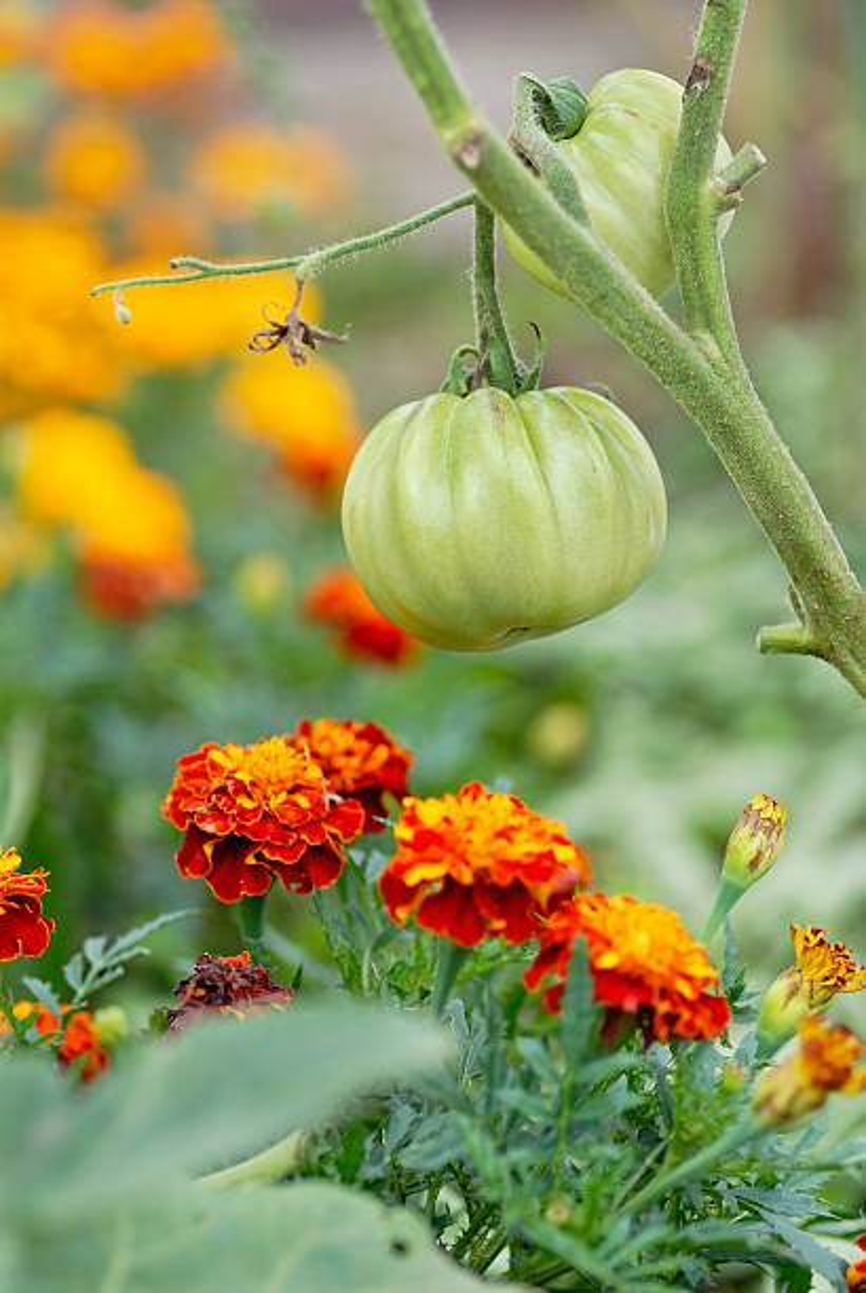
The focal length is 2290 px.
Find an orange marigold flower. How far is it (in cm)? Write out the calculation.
Pixel: (634, 964)
Opposite edges: (548, 922), (729, 1013)
Size in the image = sqrt((729 - 548)^2 + (1013 - 922)^2) = 203 px
True size ≈ 4.5 cm
Distance from the camera = focal length * true size / size in the image = 2290 * 4.5 / 203 = 50.8 cm
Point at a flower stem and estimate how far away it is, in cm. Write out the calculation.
Pixel: (298, 265)
Opposite edges: (91, 294), (472, 201)
Size in the image = sqrt((472 - 91)^2 + (294 - 201)^2) = 392 px
True size ≈ 9.1 cm
Distance from the camera = focal length * true size / size in the image = 2290 * 9.1 / 392 = 53.2 cm
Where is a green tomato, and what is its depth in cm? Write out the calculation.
Pixel: (503, 514)
Opposite edges: (347, 539), (664, 493)
Size in the image = sqrt((664 - 347)^2 + (539 - 493)^2) = 320 px
True size ≈ 7.7 cm
Distance from the camera = focal length * true size / size in the image = 2290 * 7.7 / 320 = 55.1 cm
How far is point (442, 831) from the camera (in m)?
0.520
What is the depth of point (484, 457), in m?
0.546
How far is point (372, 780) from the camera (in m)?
0.613
